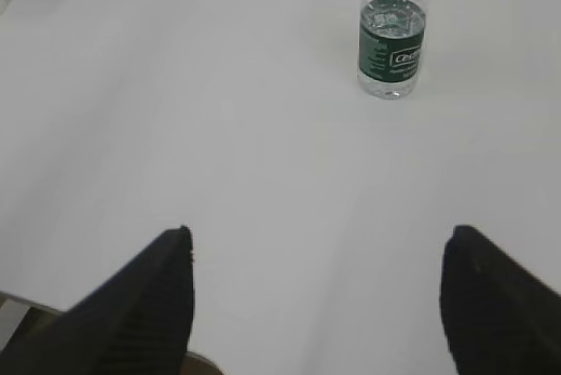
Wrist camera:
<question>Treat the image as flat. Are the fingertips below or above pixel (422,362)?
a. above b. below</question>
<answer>a</answer>
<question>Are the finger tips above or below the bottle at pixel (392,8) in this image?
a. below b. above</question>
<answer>a</answer>
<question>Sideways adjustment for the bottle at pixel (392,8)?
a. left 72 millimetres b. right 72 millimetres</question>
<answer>b</answer>
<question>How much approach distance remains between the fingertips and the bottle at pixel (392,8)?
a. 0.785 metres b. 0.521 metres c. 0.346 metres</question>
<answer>c</answer>
